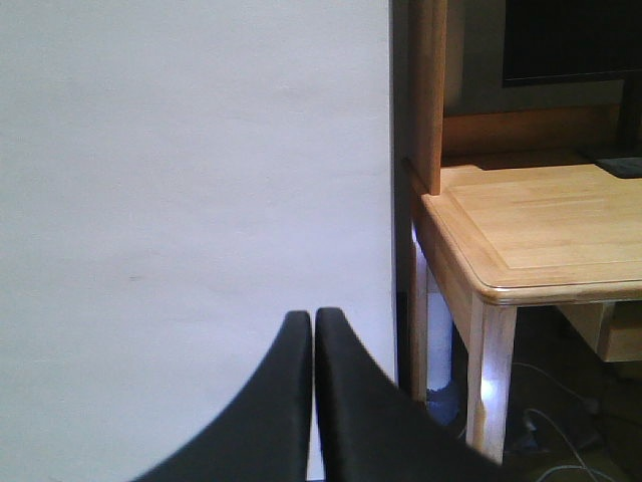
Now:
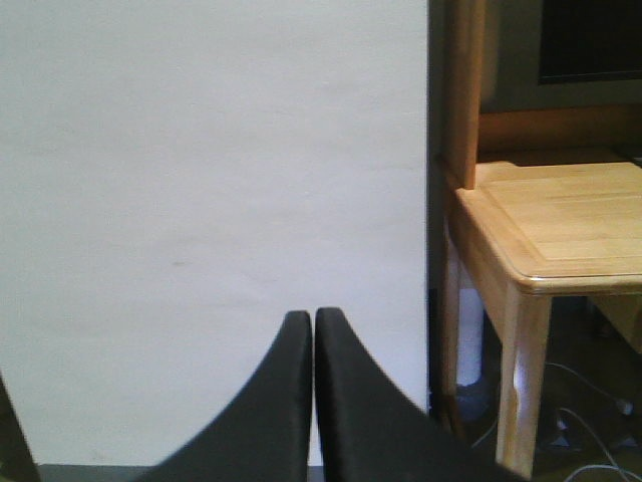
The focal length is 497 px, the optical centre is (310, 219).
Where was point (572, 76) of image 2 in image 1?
[535, 79]
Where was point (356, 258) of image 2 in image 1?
[322, 266]
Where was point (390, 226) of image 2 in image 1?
[356, 233]
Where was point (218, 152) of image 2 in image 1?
[174, 158]
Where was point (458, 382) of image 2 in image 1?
[429, 387]
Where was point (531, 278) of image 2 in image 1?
[495, 289]
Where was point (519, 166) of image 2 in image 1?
[484, 169]
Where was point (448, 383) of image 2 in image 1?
[418, 389]
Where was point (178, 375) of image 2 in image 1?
[138, 391]
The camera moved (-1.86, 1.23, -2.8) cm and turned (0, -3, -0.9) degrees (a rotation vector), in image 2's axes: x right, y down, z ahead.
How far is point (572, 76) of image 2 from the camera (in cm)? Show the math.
Match in image 1: (535, 79)
Lens distortion: small
Corrected for the turn = (535, 79) rotated by (0, 3, 0.9) degrees = (569, 79)
Parallax in x = 569 - 572 = -3 px, too small to triangulate
Depth by eye ≈ 83.3 cm
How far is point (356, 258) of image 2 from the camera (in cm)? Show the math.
Match in image 1: (322, 266)
Lens distortion: small
Corrected for the turn = (322, 266) rotated by (0, 3, 0.9) degrees = (347, 267)
Parallax in x = 347 - 356 = -9 px, too small to triangulate
Depth by eye ≈ 88.8 cm
